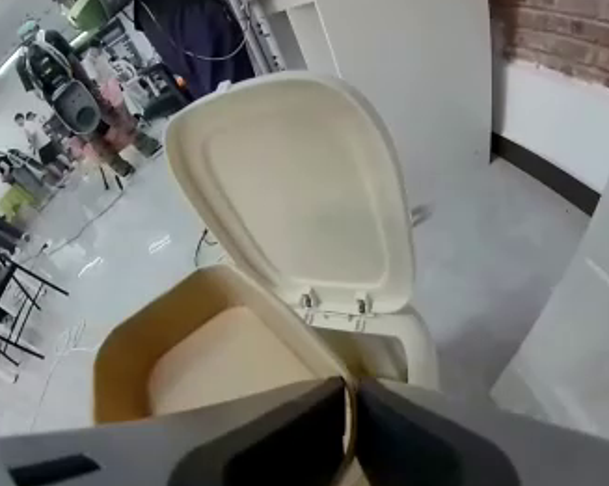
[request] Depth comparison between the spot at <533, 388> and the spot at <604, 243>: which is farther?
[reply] spot at <533, 388>
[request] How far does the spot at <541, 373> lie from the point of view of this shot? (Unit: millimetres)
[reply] 224
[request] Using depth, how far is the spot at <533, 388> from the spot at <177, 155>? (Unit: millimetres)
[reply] 455
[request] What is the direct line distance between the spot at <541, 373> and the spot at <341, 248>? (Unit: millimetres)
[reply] 261
